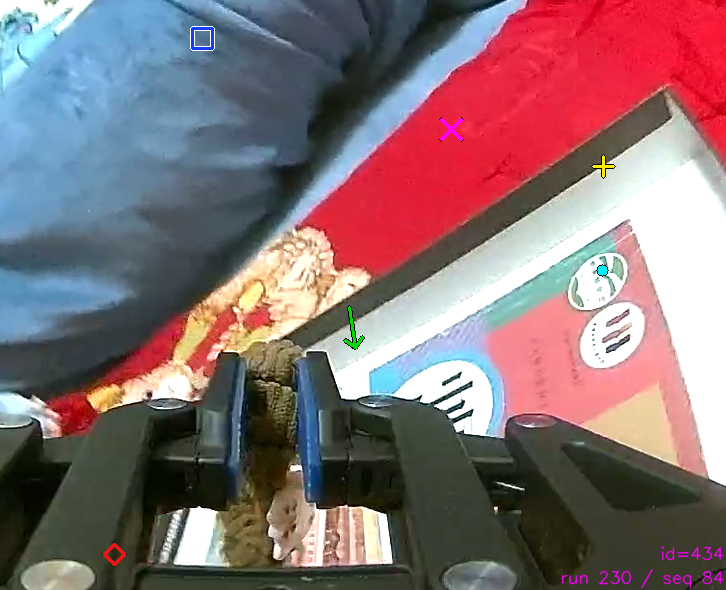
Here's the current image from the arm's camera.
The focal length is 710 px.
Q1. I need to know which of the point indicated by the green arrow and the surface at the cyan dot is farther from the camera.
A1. The point indicated by the green arrow

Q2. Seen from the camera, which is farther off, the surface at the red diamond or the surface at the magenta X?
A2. The surface at the magenta X

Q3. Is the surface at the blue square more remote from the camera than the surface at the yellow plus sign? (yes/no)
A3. Yes

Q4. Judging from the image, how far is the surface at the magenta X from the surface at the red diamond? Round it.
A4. 20 inches

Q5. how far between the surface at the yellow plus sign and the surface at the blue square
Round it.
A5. 16 inches

